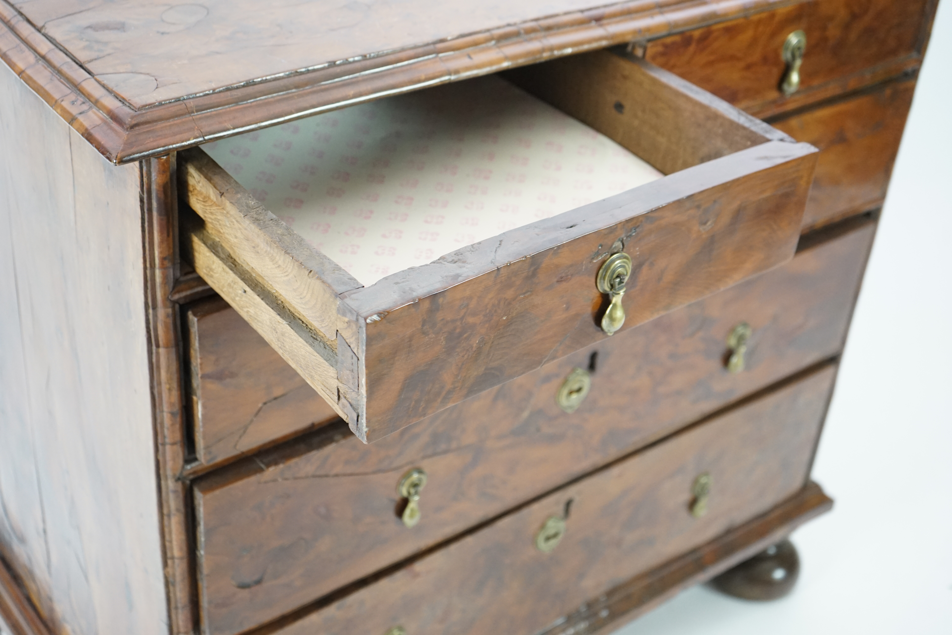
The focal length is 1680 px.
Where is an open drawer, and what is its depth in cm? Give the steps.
Position in the image: (518, 266)
Edge pixels: (256, 327), (813, 166)
Span in pixels = √((813 - 256)² + (327 - 166)²) = 580 px
Physical span ≈ 44.8 cm
Depth = focal length · physical span / span in pixels = 1680 · 44.8 / 580 = 129.8 cm
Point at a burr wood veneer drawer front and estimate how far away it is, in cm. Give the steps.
Position in the image: (673, 342)
Edge pixels: (192, 404), (844, 318)
Span in pixels = √((844 - 192)² + (404 - 318)²) = 658 px
Physical span ≈ 67.9 cm
Depth = focal length · physical span / span in pixels = 1680 · 67.9 / 658 = 173.4 cm
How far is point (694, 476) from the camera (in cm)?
190.7
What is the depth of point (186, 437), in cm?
142.1
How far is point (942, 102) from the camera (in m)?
2.867
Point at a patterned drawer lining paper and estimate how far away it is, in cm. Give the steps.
Position in the image: (424, 171)
Edge pixels: (242, 183), (653, 168)
Span in pixels = √((653 - 242)² + (183 - 168)²) = 411 px
Physical span ≈ 36.4 cm
Depth = focal length · physical span / span in pixels = 1680 · 36.4 / 411 = 148.8 cm
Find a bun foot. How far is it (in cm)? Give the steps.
Position in the image: (762, 574)
Edge pixels: (719, 590), (799, 560)
Span in pixels = √((799 - 719)² + (590 - 560)²) = 85 px
Physical span ≈ 10.7 cm
Depth = focal length · physical span / span in pixels = 1680 · 10.7 / 85 = 211.5 cm
